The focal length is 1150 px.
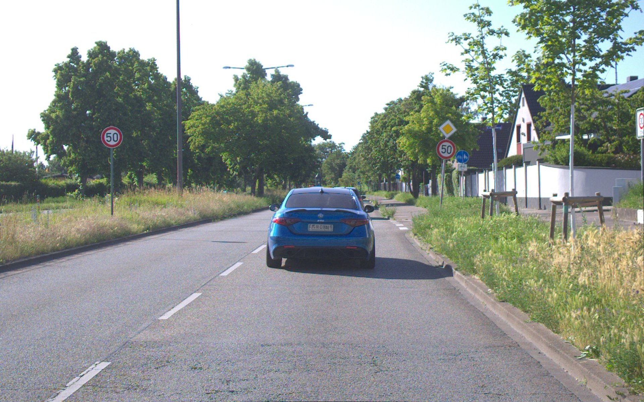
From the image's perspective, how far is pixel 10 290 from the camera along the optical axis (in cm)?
1597

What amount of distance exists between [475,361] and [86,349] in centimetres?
347

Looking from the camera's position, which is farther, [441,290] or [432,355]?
[441,290]

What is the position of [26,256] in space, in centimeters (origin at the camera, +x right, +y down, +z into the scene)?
(-530, 107, 2078)

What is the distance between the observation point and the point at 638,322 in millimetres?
9670

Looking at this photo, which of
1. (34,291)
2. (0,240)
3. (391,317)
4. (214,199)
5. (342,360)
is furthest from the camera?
(214,199)

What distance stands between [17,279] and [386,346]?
870cm

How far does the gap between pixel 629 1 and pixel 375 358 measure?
9.16m

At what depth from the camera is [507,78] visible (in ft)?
83.3

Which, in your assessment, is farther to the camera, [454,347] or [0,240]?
[0,240]

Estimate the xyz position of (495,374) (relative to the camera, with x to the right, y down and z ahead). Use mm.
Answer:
(1423, 1430, 9311)

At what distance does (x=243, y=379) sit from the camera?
8973mm

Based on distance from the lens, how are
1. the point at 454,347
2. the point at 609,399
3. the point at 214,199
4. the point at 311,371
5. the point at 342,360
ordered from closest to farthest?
the point at 609,399
the point at 311,371
the point at 342,360
the point at 454,347
the point at 214,199

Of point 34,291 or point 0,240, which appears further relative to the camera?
point 0,240

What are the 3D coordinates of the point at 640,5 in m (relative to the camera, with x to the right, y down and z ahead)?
(4.73, -2.81, 16.97)

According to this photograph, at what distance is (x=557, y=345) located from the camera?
10.3m

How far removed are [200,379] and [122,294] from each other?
258 inches

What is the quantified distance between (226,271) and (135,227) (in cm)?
1203

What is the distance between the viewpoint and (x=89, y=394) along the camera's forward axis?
825cm

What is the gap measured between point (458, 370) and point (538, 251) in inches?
231

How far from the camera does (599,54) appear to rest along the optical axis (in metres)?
16.7

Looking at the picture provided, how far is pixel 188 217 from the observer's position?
40.0 meters

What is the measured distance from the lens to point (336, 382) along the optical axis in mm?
8870
